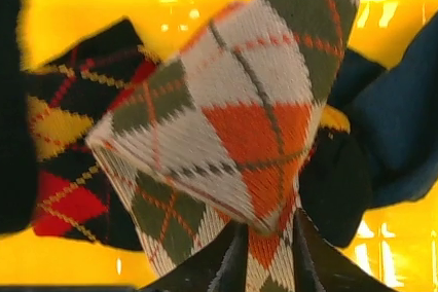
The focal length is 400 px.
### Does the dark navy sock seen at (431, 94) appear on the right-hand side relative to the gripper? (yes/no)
Yes.

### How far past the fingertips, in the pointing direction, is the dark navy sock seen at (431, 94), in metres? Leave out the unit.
0.073

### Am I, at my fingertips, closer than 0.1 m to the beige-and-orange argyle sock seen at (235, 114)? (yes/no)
Yes.

